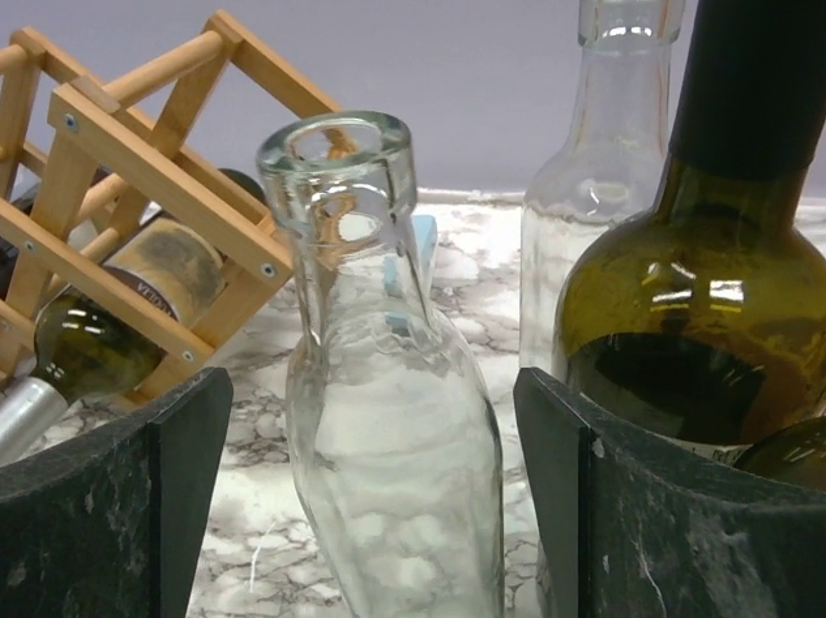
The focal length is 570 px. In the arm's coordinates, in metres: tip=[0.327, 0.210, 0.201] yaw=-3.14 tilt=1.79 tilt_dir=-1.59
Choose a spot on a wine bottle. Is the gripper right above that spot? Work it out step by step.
Wine bottle: at (703, 330)
Where the gripper would land: (375, 380)
Error right in the image ≈ 0.081 m
Error up in the image ≈ -0.003 m
Image right, in the arm's axes = (cos(yaw), sin(yaw)) = (cos(-3.14), sin(-3.14)) = (-1.000, -0.002)
Image up, in the arm's axes = (-sin(yaw), cos(yaw)) = (0.002, -1.000)
Move = error right · image right + error up · image up = 0.081 · (-1.000, -0.002) + (-0.003) · (0.002, -1.000) = (-0.081, 0.003) m
New position = tip + move = (0.327, 0.210) + (-0.081, 0.003) = (0.246, 0.213) m
Length of the move = √((-0.081)² + 0.003²) = 0.081 m
Lined up (within 0.02 m)? 0.081 ≥ 0.02, so no
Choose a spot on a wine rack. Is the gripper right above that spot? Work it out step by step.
Wine rack: at (105, 134)
Where the gripper would land: (375, 380)
Error right in the image ≈ -0.115 m
Error up in the image ≈ 0.128 m
Image right, in the arm's axes = (cos(yaw), sin(yaw)) = (cos(-3.14), sin(-3.14)) = (-1.000, -0.002)
Image up, in the arm's axes = (-sin(yaw), cos(yaw)) = (0.002, -1.000)
Move = error right · image right + error up · image up = -0.115 · (-1.000, -0.002) + 0.128 · (0.002, -1.000) = (0.115, -0.128) m
New position = tip + move = (0.327, 0.210) + (0.115, -0.128) = (0.442, 0.082) m
Length of the move = √(0.115² + (-0.128)²) = 0.172 m
Lined up (within 0.02 m)? 0.172 ≥ 0.02, so no
